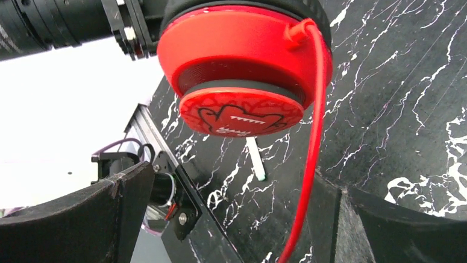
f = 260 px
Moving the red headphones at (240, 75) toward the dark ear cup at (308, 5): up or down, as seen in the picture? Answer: up
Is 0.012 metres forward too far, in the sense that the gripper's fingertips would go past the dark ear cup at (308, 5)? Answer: no
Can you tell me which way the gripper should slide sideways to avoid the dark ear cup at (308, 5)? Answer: left
